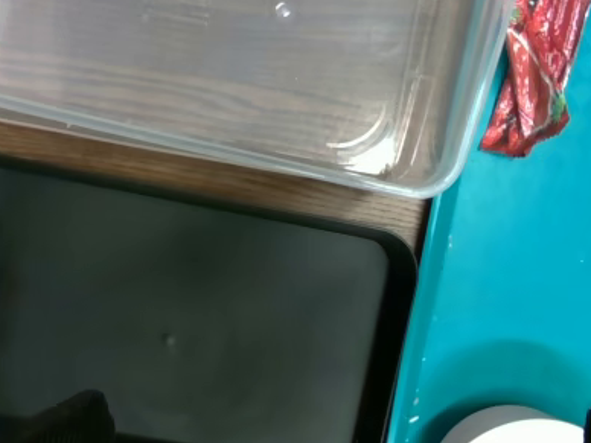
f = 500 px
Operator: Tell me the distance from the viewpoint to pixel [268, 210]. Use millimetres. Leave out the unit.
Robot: 304
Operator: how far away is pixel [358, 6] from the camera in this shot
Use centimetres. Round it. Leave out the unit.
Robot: 29
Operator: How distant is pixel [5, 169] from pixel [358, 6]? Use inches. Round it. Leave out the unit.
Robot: 9
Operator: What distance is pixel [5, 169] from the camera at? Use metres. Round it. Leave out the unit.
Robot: 0.31
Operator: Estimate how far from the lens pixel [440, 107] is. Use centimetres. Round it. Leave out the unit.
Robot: 29
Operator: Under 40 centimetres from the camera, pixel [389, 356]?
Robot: Yep.
